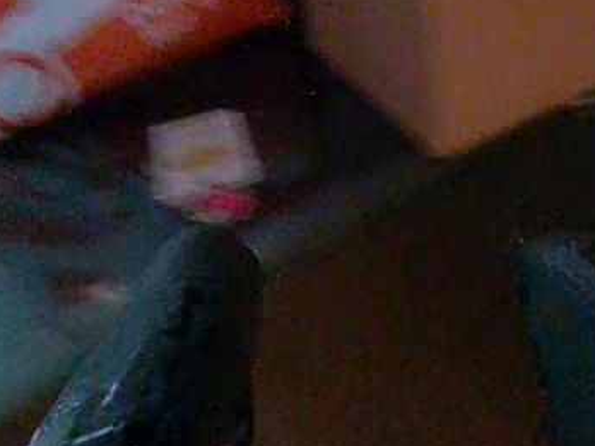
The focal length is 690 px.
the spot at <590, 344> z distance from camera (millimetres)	76
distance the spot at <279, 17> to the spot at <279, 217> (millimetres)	201
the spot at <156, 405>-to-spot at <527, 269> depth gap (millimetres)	29
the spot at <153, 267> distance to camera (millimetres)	84
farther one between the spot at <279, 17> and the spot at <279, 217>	spot at <279, 17>
